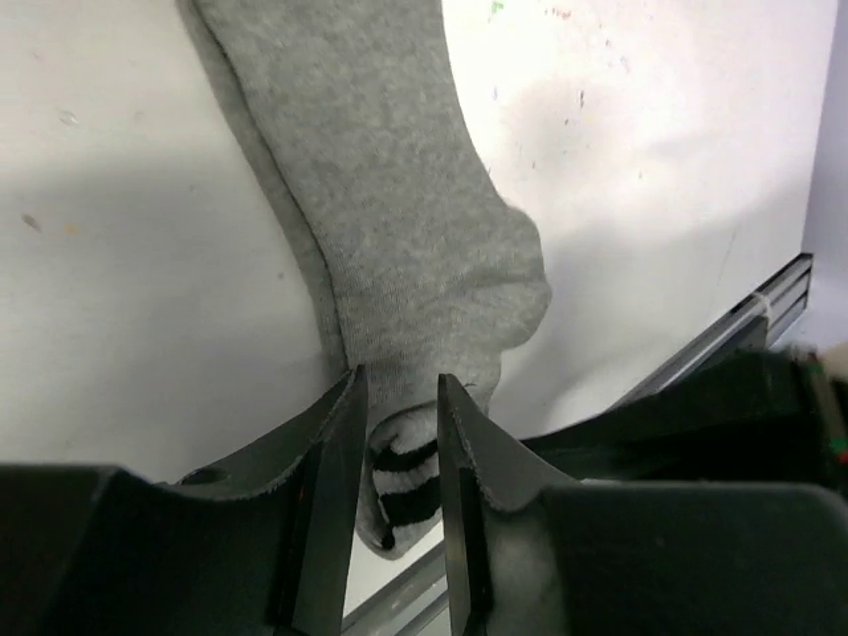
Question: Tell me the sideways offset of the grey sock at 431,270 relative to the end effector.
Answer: right: 8 millimetres

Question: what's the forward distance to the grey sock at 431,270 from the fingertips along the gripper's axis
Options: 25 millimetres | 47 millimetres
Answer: 47 millimetres

